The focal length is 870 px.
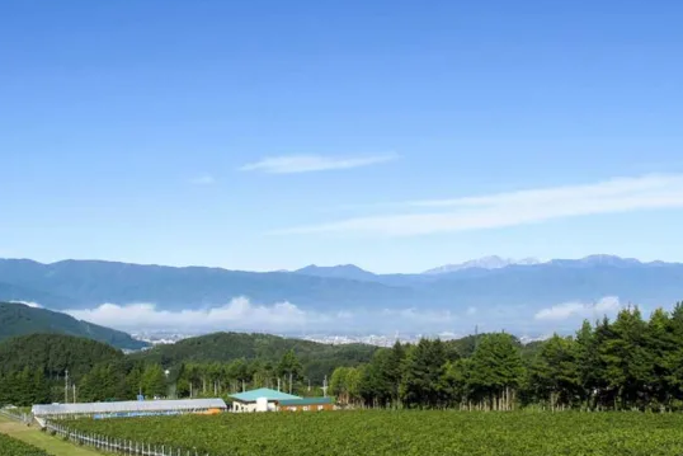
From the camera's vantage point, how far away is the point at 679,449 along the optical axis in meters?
37.3

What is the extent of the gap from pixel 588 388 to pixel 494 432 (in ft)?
103

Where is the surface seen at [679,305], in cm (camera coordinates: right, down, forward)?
(2956, 682, 7785)

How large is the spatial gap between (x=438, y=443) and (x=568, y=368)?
37686mm

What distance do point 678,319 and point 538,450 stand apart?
3864 cm

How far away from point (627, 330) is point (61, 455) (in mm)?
44874

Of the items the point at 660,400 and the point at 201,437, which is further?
the point at 660,400

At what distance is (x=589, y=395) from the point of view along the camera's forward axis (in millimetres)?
79882

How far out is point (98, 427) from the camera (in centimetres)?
7327

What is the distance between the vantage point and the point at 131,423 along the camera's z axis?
75.5 meters

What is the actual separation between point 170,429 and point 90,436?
7.83 m

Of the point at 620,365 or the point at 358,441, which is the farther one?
the point at 620,365

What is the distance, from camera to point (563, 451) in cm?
3837

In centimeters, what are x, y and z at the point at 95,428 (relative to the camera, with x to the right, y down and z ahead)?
(-2074, 1694, 7215)

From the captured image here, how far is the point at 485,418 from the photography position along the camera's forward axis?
66021 mm

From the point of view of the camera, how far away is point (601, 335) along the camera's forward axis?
76259mm

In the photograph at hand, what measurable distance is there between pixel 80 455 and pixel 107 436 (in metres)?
5.31

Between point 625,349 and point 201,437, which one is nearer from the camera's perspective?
point 201,437

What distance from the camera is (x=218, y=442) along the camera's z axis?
50.5 metres

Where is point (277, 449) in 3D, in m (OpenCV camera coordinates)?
(-3.33, 11.44, 44.68)

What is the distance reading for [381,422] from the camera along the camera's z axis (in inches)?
2610
